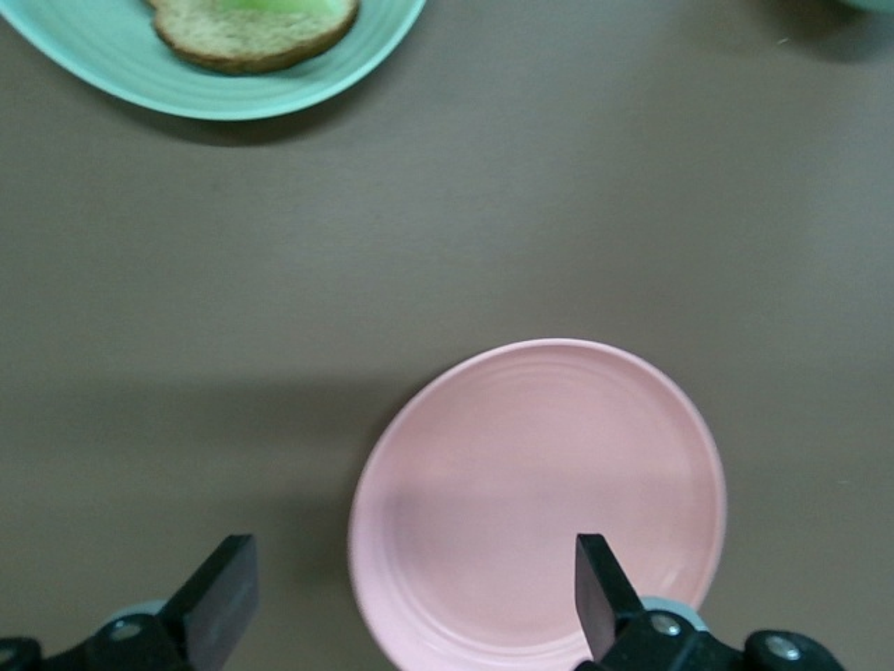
Prompt: Which direction and how far sideways to align the fingertips with the pink plate @ (539, 505)?
Response: 5.8 cm right

Prompt: Distance the end effector must still advance to draw even with the pink plate @ (539, 505)?
Response: 12.8 cm

